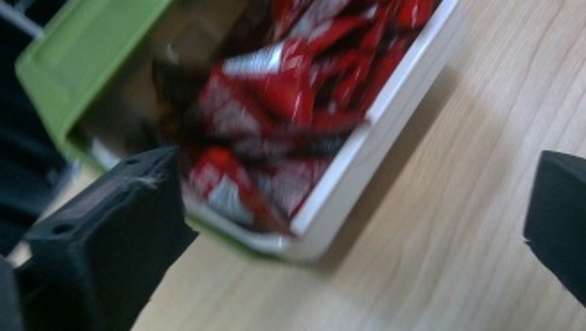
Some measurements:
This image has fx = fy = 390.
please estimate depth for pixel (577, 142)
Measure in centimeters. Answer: 15.3 cm
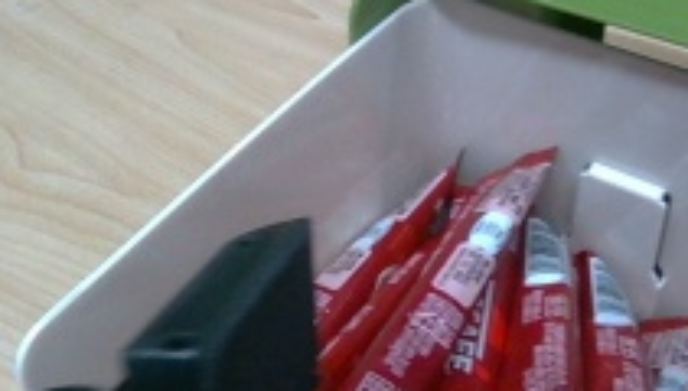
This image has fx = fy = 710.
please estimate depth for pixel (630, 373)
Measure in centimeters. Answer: 15.2 cm
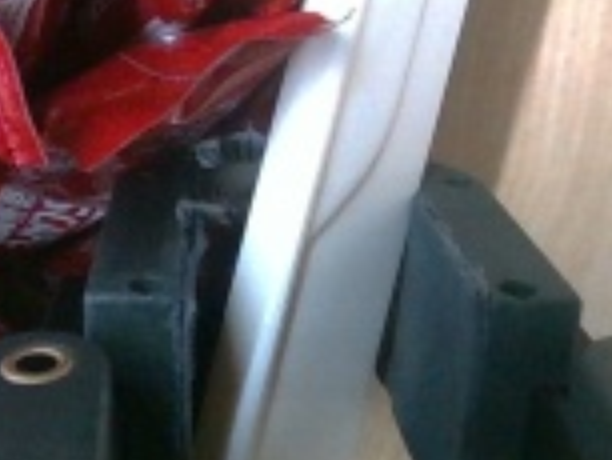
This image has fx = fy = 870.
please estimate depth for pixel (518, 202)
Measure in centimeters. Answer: 13.6 cm
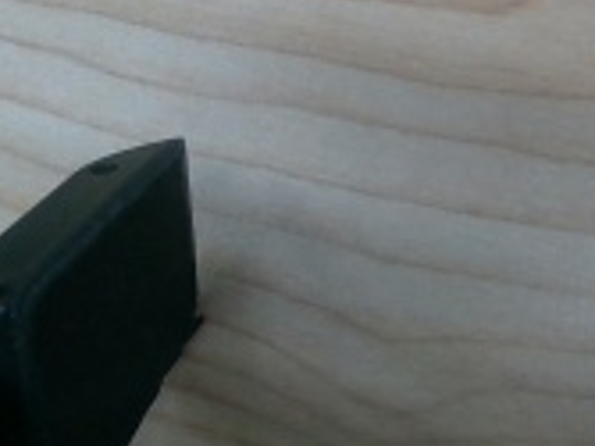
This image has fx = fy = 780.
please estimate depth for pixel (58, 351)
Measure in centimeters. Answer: 7.0 cm
